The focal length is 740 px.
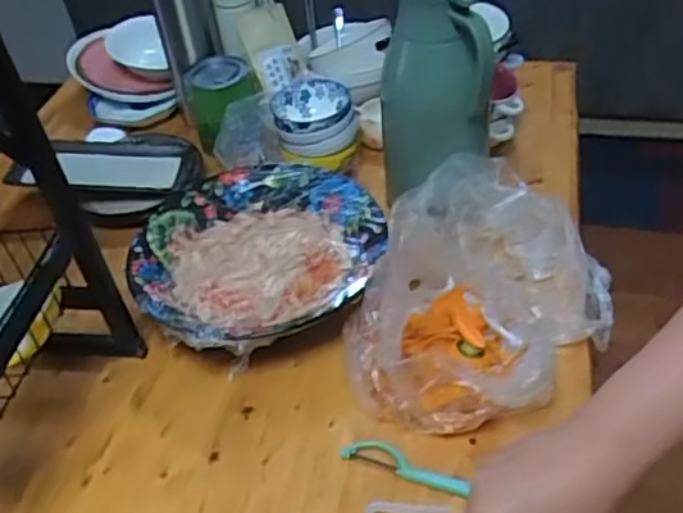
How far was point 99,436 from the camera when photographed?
2.570ft

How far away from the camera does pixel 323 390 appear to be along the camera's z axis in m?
0.792

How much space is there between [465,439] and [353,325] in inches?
6.47

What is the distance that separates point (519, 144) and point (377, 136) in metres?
0.212

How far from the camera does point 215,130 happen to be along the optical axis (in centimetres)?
113.1

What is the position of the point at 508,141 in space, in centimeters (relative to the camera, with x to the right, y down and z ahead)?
(24.5, -16.8, 107.6)

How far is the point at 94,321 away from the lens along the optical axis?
85.4 centimetres

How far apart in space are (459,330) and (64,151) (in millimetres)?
640

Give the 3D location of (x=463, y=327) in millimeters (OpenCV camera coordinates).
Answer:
(134, 78, 805)

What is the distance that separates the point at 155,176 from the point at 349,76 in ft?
1.079

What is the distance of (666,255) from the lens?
1.743 m

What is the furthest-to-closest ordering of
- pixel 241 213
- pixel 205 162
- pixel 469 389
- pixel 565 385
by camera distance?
1. pixel 205 162
2. pixel 241 213
3. pixel 565 385
4. pixel 469 389

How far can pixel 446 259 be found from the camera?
0.838 meters

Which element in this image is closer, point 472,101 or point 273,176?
point 472,101

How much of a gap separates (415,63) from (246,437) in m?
0.460

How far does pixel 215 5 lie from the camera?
1.130m

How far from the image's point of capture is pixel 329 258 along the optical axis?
0.855m

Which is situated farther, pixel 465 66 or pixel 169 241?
pixel 169 241

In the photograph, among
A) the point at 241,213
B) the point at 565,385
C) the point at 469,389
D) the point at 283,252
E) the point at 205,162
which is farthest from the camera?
the point at 205,162

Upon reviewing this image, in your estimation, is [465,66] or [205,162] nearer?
[465,66]

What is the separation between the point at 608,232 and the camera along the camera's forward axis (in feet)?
5.866

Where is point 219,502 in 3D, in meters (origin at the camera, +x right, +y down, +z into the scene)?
(-0.119, 0.239, 0.721)

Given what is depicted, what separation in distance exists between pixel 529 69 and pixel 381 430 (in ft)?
2.379
